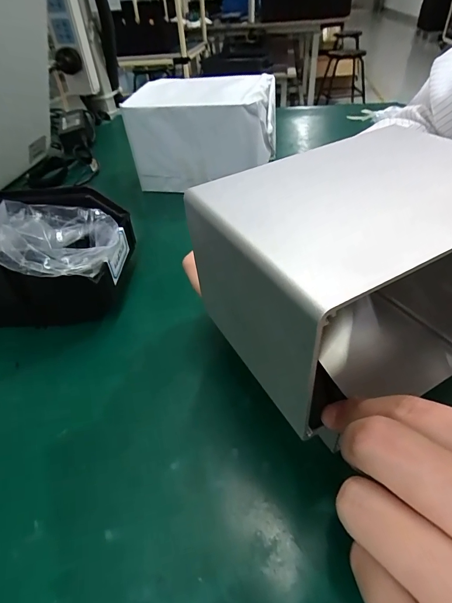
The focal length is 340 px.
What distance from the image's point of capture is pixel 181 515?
7.10 inches

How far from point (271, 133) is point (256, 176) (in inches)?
10.79

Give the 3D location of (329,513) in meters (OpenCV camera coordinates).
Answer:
(0.052, 0.106, 0.173)

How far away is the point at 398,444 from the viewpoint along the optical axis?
105 mm

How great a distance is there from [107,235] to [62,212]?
6.1 centimetres

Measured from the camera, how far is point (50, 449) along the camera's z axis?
21.2cm

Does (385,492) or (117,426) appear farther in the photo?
(117,426)

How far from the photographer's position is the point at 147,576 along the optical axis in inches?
6.45

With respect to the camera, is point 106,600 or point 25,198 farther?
point 25,198

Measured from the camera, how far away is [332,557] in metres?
0.161

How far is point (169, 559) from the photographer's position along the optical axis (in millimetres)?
168

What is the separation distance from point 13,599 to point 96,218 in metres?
0.261

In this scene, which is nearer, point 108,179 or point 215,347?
point 215,347

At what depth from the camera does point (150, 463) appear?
0.201 meters

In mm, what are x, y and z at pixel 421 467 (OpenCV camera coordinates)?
(56, 47, 98)

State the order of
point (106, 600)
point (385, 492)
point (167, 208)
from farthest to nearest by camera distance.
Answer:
point (167, 208) → point (106, 600) → point (385, 492)

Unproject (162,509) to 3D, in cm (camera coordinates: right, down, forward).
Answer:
(-3.4, 11.1, 18.3)

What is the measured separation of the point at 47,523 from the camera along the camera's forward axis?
0.598 ft

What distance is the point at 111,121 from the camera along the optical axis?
711 mm

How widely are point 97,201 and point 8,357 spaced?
15.1 cm

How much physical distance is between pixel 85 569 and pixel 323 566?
0.114m

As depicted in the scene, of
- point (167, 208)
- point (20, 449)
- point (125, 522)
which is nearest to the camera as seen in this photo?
point (125, 522)

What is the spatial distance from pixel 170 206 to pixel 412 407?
0.387 meters
